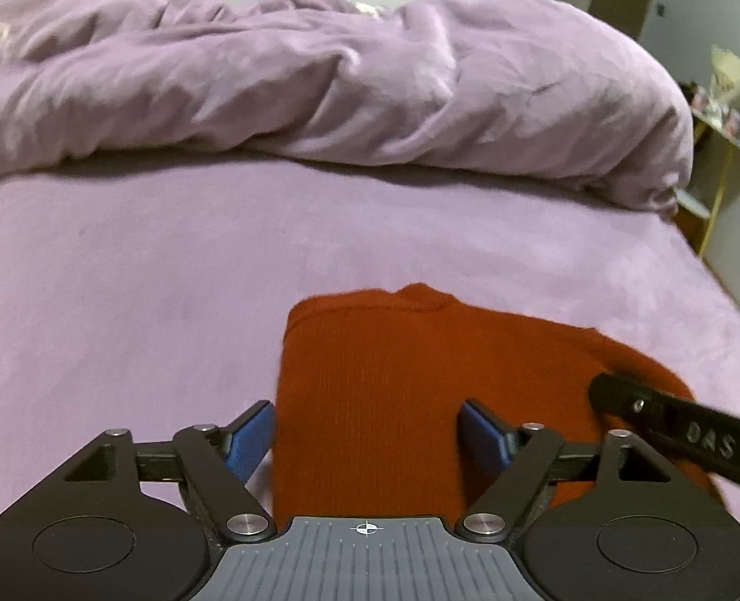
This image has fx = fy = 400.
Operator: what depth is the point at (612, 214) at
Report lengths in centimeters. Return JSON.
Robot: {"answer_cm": 44.4}
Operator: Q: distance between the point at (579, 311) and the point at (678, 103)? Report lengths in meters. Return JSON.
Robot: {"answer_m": 0.382}
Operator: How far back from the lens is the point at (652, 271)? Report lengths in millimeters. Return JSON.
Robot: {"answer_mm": 363}
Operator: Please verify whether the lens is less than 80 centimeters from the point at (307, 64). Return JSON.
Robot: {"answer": true}
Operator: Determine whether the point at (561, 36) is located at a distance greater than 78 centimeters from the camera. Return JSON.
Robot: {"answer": false}
